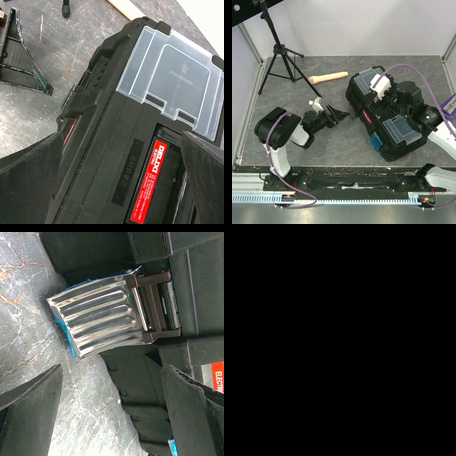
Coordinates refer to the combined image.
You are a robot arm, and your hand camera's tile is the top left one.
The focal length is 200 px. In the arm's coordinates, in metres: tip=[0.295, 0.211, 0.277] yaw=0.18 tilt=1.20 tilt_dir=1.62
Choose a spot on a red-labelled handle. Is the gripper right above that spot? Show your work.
Red-labelled handle: pixel (152, 182)
Where the gripper would land: (102, 146)
Offset right in the image ≈ 0.057 m
Offset up in the image ≈ -0.035 m
Image right, in the arm's axes = (cos(yaw), sin(yaw)) = (cos(0.18), sin(0.18)) = (0.984, 0.179)
Image up, in the arm's axes = (-sin(yaw), cos(yaw)) = (-0.179, 0.984)
Move = offset right × image right + offset up × image up = 0.057 × (0.984, 0.179) + (-0.035) × (-0.179, 0.984) = (0.062, -0.024) m
Goal = tip + move = (0.295, 0.211) + (0.062, -0.024) = (0.357, 0.187) m
Length of the move = √(0.062² + (-0.024)²) = 0.066 m
Lined up (within 0.02 m)? 0.066 ≥ 0.02, so no
